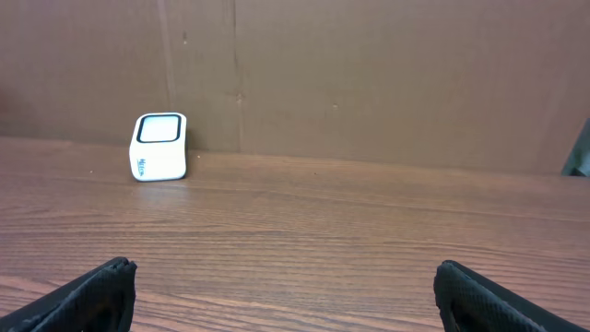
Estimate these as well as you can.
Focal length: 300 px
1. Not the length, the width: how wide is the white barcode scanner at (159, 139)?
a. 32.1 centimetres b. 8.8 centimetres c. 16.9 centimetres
b.
